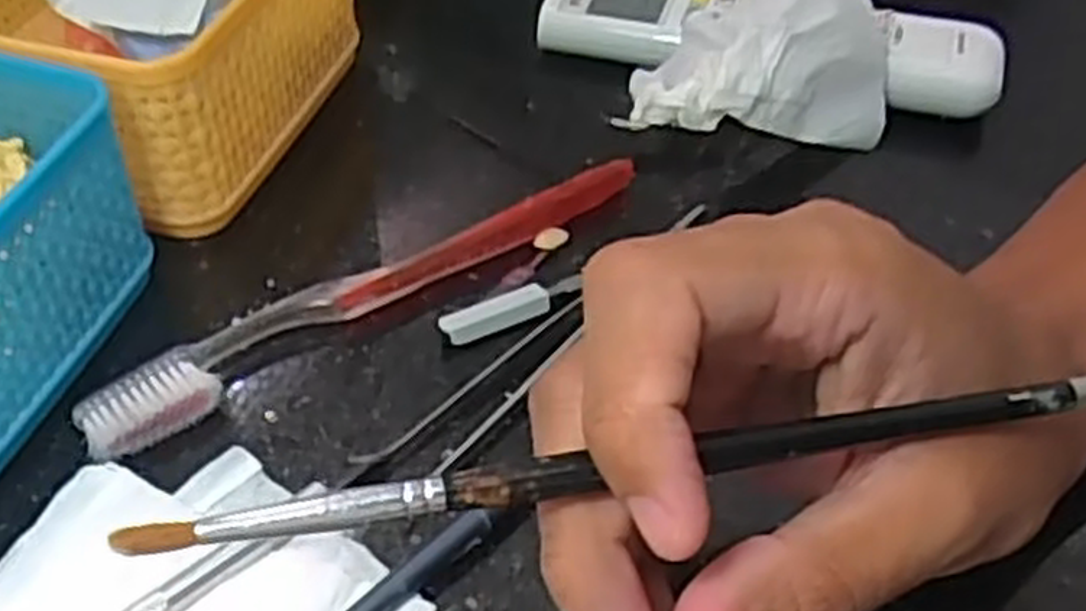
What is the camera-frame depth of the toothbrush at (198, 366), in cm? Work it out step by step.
Edges: (84, 444), (623, 158)
True size across the view: about 18.1 cm
Size in pixels = sqrt((623 - 84)^2 + (444 - 158)^2) = 610 px
Focal length: about 1130 px
Distance = focal length * true size / size in pixels = 1130 * 18.1 / 610 = 33.5 cm
